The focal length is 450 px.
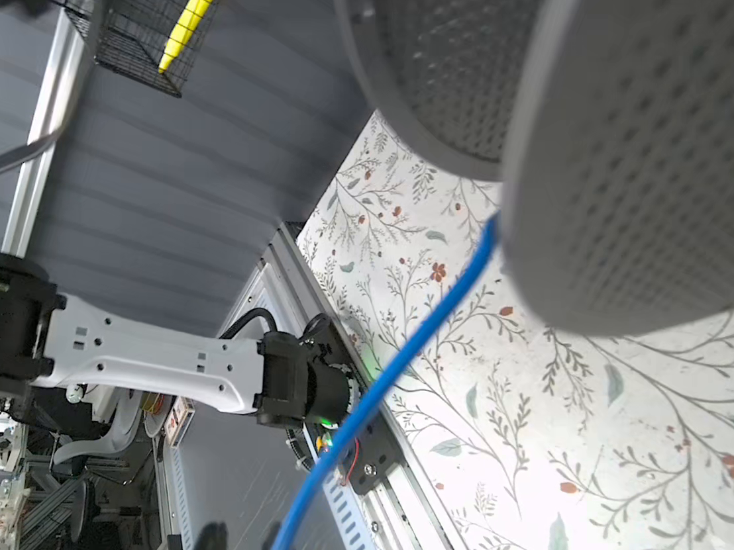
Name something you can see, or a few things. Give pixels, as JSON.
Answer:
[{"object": "cable", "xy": [410, 347]}]

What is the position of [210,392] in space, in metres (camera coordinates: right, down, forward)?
(-0.139, 0.098, 0.371)

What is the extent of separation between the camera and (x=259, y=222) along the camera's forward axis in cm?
71.3

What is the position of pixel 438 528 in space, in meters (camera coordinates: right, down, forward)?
(0.058, 0.213, 0.421)

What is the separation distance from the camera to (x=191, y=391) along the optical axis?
0.36 meters

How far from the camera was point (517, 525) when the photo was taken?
0.38m

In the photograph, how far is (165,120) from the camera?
1.810 feet

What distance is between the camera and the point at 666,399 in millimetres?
341

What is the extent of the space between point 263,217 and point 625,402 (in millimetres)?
519

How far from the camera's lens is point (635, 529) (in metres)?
0.33

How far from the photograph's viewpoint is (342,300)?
0.58 m

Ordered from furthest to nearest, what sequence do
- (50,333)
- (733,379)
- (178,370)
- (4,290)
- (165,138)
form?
(165,138) → (178,370) → (733,379) → (50,333) → (4,290)

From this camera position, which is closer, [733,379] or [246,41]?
[733,379]

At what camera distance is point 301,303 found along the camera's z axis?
2.105ft

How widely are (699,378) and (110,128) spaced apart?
60.7cm

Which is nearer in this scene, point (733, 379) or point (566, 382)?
point (733, 379)

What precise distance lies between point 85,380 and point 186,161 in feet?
1.24

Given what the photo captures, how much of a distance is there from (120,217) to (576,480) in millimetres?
593
